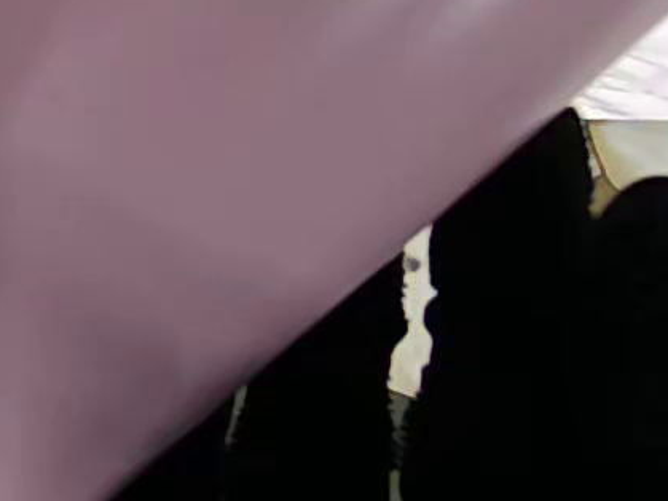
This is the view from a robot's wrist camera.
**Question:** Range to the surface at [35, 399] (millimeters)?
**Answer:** Roughly 98 mm from the viewpoint.

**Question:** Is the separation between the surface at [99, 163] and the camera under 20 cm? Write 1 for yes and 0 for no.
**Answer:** 1

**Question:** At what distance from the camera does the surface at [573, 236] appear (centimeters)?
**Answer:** I'd estimate 11.3 cm.

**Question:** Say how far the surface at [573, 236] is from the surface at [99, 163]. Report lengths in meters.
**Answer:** Straight line: 0.060 m.

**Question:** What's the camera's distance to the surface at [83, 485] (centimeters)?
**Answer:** Around 10.7 cm.

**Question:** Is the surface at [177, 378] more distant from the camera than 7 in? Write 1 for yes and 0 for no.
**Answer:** 0

